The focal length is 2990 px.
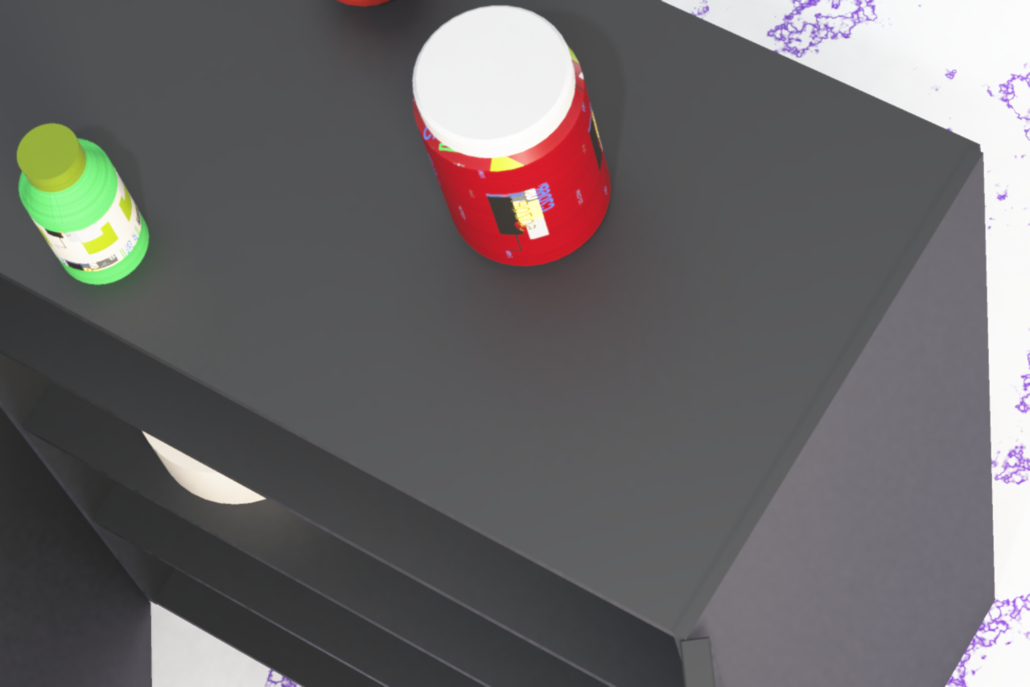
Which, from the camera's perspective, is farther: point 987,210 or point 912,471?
point 987,210

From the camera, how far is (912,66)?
7.137ft

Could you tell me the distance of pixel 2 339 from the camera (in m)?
1.65

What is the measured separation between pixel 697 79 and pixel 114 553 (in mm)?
692

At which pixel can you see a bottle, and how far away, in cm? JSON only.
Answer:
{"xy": [80, 205], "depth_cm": 141.5}

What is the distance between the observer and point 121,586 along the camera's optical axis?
200.9 cm

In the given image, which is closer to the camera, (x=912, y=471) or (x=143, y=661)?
(x=912, y=471)

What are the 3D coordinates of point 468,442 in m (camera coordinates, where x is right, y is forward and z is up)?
(-0.022, 1.411, -0.047)

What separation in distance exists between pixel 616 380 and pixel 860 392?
119mm

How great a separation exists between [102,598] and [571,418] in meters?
0.64

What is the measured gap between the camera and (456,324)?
1438 millimetres

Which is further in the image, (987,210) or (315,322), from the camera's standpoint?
(987,210)

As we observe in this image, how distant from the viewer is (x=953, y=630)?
191.1 centimetres

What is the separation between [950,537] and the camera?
177.3 centimetres

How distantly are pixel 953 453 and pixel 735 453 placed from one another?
32.1cm

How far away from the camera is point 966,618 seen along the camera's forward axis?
76.14 inches

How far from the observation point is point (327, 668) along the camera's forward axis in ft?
6.69

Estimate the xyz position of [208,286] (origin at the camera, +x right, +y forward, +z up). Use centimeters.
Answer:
(-15.1, 146.8, 2.8)
